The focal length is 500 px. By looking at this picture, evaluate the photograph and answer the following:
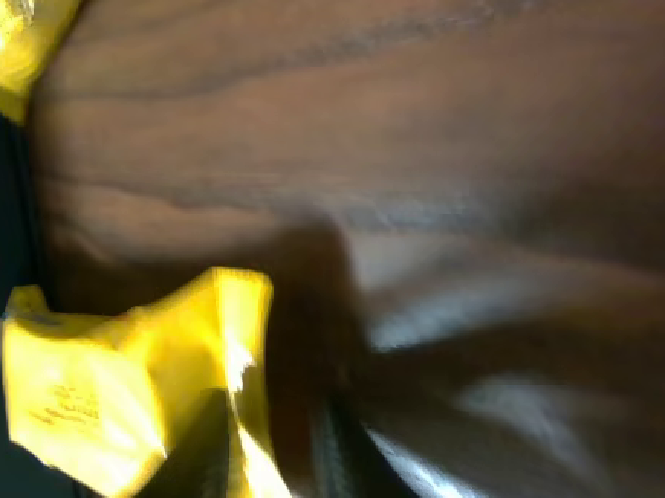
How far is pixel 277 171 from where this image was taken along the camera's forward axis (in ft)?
0.32

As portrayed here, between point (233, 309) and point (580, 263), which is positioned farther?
point (233, 309)

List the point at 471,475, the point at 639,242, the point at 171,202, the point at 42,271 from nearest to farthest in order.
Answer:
the point at 639,242 < the point at 471,475 < the point at 171,202 < the point at 42,271

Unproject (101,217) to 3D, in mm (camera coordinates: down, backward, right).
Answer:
(-9, -140, -69)

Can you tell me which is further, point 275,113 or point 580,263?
point 275,113

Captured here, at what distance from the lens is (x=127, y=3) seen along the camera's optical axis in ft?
0.37

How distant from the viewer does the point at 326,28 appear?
0.282 feet

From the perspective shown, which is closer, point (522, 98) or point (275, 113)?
point (522, 98)

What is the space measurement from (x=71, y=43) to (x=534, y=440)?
14.6 cm

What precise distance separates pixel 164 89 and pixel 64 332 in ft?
0.21

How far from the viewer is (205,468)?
62 mm

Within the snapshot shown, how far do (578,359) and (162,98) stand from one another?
0.324 ft

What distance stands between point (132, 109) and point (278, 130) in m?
0.05

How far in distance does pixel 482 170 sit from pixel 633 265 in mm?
23

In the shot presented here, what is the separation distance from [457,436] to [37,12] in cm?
12.6

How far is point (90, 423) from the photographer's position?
108mm

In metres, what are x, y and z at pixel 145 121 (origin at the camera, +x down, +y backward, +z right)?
(-0.032, -0.119, -0.047)

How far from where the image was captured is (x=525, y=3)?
6.9 centimetres

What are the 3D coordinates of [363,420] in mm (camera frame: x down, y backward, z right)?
(34, -99, 6)

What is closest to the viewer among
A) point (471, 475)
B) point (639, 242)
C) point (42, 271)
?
point (639, 242)

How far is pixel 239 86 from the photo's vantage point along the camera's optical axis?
100mm

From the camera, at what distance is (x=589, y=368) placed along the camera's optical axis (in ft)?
0.24

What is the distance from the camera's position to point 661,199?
2.59 inches
